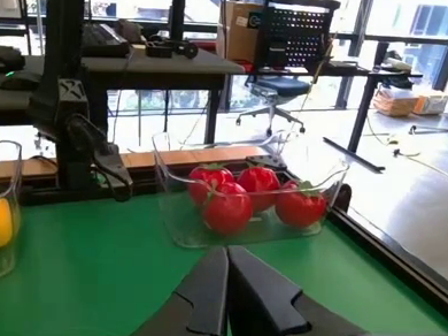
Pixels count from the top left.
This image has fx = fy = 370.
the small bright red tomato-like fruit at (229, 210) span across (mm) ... 63
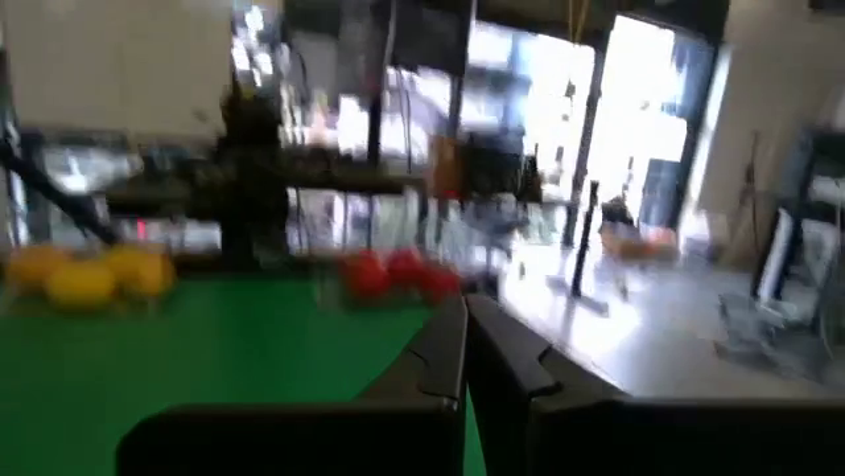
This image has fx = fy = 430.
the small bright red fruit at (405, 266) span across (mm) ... 57
